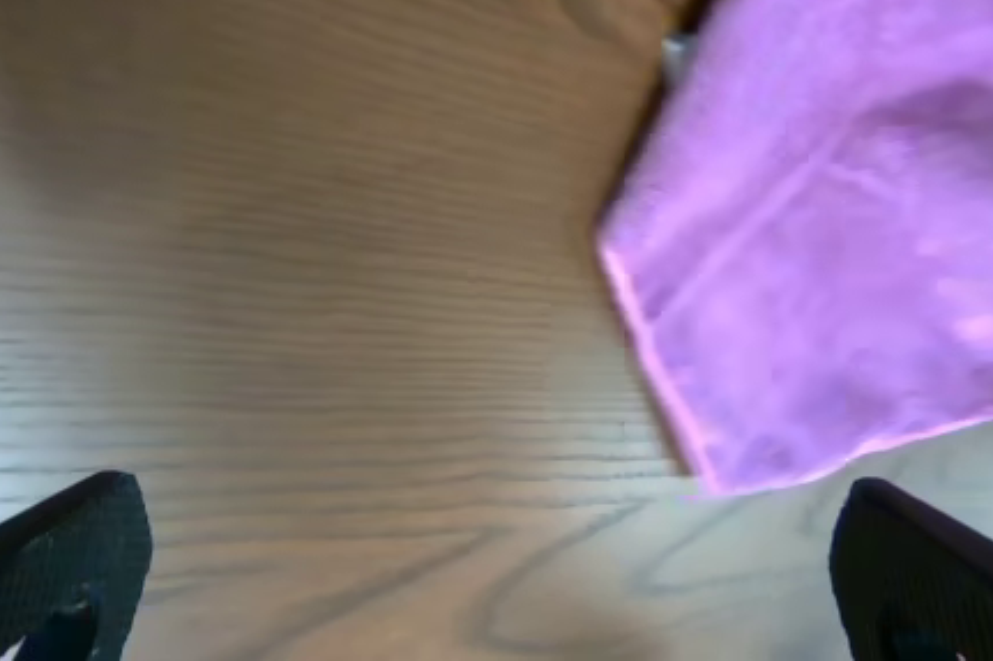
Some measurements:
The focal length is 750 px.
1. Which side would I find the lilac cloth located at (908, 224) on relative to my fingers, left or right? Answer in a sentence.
To reach the lilac cloth located at (908, 224), the hand has to go right.
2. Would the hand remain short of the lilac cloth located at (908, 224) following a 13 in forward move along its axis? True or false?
False.
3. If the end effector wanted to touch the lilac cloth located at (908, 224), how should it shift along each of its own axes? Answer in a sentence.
In the gripper's own frame, the offset from the fingertips to the lilac cloth located at (908, 224) is 7.1 in to the right, 2.2 in down and 8.4 in forward.
